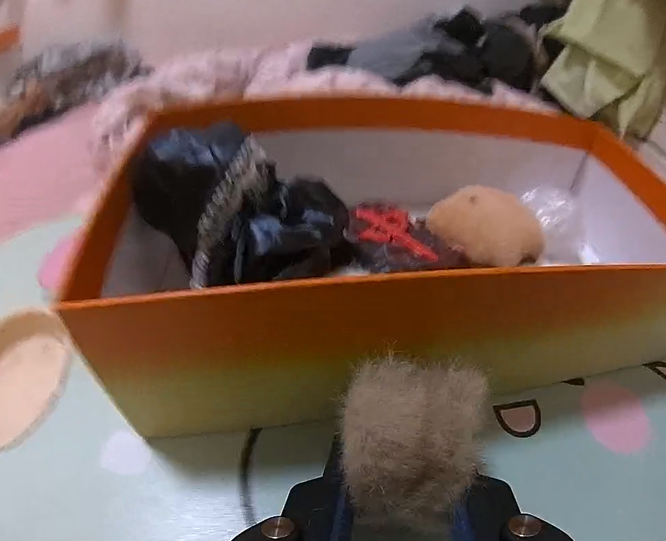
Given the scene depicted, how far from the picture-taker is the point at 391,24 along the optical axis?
1.135 metres

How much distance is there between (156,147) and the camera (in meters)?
0.136

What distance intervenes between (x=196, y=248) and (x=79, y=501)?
95 millimetres

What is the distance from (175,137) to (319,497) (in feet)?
0.405

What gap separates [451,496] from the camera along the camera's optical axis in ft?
0.269

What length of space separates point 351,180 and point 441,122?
52mm

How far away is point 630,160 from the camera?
0.568 feet

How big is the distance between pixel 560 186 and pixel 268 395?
200mm

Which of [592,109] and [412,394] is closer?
[412,394]

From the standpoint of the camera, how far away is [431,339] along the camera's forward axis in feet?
0.346

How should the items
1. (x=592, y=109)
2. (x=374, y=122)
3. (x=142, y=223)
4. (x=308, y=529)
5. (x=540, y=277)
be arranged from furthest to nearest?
(x=592, y=109), (x=374, y=122), (x=142, y=223), (x=540, y=277), (x=308, y=529)

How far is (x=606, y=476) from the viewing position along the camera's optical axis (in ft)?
0.372

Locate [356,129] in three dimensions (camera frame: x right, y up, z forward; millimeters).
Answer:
(9, 67, 192)

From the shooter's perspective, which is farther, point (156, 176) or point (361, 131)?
point (361, 131)

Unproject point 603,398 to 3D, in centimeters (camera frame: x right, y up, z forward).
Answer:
(10.8, -4.9, 13.8)

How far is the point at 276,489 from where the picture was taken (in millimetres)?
115

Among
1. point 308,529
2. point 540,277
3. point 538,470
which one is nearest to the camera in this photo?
point 308,529

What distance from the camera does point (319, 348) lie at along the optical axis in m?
0.103

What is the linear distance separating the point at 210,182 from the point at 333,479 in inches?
3.84

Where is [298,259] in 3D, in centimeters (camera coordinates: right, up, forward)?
(-1.1, 0.4, 13.5)

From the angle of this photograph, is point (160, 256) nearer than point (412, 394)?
No

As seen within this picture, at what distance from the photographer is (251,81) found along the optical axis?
0.866m

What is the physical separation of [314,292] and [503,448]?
0.295ft
